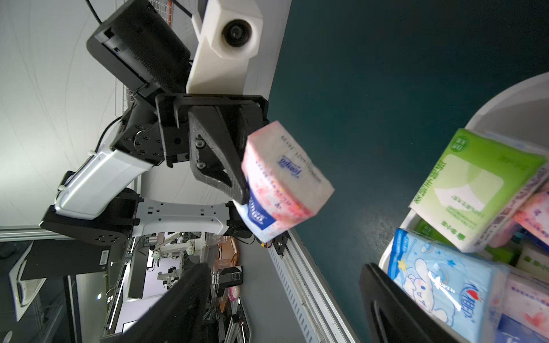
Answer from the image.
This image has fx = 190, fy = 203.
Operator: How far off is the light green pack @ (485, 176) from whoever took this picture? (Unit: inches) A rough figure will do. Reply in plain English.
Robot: The light green pack @ (485, 176) has a depth from the camera of 5 in.
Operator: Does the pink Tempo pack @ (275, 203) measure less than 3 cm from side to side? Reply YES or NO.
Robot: NO
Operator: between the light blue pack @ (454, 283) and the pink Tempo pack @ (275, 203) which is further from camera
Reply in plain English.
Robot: Ranking the light blue pack @ (454, 283) and the pink Tempo pack @ (275, 203) by depth, the farther comes out as the light blue pack.
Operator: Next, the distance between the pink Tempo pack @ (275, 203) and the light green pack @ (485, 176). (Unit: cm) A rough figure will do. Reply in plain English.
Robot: As the crow flies, the pink Tempo pack @ (275, 203) to the light green pack @ (485, 176) is 15 cm.
